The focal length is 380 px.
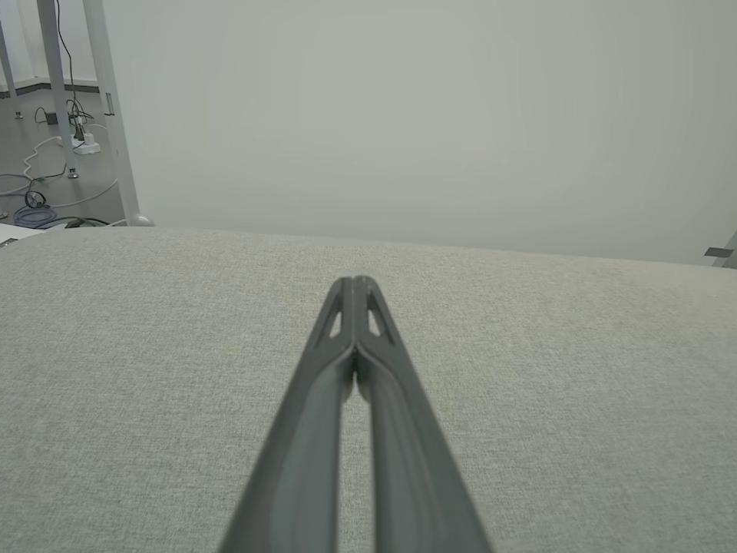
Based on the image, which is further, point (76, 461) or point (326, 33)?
point (326, 33)

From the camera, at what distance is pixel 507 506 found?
216 millimetres

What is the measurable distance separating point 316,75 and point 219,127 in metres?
0.180

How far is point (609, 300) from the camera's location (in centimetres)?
40.7

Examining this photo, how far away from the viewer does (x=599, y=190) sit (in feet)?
2.299

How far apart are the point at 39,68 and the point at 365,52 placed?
2654 mm

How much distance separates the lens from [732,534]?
0.222 m

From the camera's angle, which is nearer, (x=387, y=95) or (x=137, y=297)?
(x=137, y=297)

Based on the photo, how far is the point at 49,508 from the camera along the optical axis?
0.577ft

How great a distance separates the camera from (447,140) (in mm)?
628

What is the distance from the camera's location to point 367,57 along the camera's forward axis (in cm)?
54.5

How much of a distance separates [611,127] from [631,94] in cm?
5.4

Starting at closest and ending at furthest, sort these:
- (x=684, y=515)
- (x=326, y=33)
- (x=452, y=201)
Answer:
(x=684, y=515), (x=326, y=33), (x=452, y=201)

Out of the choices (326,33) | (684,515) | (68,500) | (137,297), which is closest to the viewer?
(68,500)

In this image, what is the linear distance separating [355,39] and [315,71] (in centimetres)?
7.3

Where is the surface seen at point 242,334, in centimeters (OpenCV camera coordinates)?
(-9.9, 4.5, 29.0)

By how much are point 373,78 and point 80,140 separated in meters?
1.667

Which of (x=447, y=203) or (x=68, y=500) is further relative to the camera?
(x=447, y=203)

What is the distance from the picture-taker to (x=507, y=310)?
0.365 meters

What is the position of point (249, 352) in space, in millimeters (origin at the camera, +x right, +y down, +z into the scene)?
(-89, 57, 275)

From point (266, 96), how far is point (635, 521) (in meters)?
0.627

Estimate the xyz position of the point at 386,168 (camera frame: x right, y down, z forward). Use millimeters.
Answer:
(31, -188, 648)

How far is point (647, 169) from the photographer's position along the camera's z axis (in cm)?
68.3
